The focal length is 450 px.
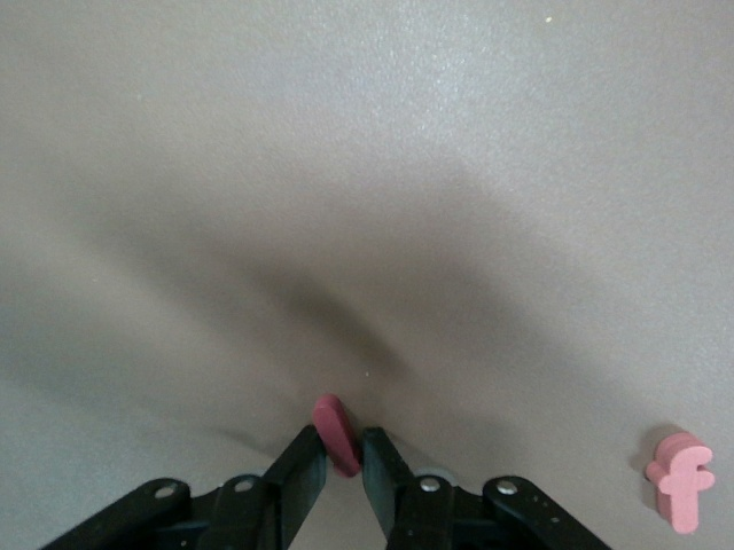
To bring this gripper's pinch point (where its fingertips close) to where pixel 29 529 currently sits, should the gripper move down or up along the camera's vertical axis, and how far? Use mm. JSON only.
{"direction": "down", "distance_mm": 34}

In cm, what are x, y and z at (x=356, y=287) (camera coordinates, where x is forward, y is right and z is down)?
(13.8, -0.4, 0.2)

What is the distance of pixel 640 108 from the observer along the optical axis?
0.12 m

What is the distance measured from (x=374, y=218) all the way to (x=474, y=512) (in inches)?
3.22

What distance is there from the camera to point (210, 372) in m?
0.15

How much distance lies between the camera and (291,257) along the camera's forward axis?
0.14 meters

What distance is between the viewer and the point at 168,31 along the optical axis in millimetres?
123

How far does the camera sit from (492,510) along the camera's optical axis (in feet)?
0.33

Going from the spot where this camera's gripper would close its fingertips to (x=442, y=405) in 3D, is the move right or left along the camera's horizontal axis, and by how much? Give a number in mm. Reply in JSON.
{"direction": "right", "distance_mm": 34}

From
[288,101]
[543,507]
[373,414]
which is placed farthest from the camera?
[373,414]

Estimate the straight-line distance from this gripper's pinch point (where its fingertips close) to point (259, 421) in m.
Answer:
0.03

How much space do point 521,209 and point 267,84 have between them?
0.266 ft

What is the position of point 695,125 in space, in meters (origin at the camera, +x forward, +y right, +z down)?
(0.121, 0.089, -0.043)

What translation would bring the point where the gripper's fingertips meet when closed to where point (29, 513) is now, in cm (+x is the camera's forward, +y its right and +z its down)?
(0.4, -11.9, 2.7)

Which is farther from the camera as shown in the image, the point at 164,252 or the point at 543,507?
the point at 164,252

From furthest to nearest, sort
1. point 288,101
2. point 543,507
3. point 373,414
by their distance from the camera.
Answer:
point 373,414
point 288,101
point 543,507

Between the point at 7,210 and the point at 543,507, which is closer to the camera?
the point at 543,507

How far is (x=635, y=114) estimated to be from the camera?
121 millimetres

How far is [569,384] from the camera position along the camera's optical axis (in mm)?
142

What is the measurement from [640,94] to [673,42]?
0.047ft

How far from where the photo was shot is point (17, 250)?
142 mm

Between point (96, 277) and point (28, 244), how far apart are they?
2.4cm

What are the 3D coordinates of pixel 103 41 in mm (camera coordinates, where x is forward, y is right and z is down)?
(125, -76, -68)

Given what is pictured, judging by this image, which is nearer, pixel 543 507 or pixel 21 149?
pixel 543 507

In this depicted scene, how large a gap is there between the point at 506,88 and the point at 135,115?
10.7 cm

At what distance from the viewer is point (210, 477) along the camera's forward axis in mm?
159

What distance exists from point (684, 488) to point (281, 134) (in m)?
0.17
